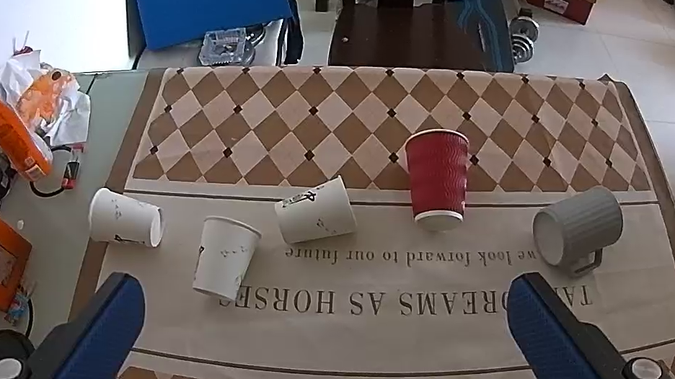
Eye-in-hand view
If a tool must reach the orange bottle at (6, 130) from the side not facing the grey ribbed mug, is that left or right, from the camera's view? left
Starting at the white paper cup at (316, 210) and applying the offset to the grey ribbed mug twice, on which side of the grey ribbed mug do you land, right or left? right
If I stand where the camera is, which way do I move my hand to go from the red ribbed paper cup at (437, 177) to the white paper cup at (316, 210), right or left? left
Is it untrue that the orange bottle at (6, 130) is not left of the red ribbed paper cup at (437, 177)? yes
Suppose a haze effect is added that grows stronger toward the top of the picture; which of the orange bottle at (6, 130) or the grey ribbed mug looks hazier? the orange bottle
